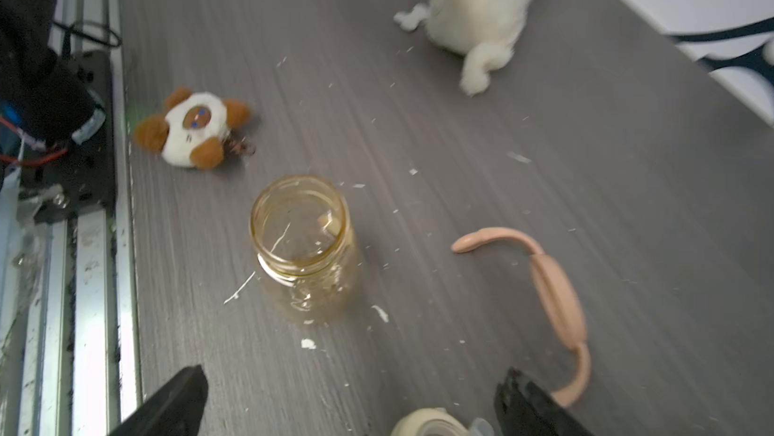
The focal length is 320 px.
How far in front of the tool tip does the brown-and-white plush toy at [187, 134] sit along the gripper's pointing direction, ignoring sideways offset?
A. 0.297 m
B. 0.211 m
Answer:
B
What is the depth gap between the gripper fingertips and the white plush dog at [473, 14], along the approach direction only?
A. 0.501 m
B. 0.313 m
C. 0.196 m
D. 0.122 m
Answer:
B
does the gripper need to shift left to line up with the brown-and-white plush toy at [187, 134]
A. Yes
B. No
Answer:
A
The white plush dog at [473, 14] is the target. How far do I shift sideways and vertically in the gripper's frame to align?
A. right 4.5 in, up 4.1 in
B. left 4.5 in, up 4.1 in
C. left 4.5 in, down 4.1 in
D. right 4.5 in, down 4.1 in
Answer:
A
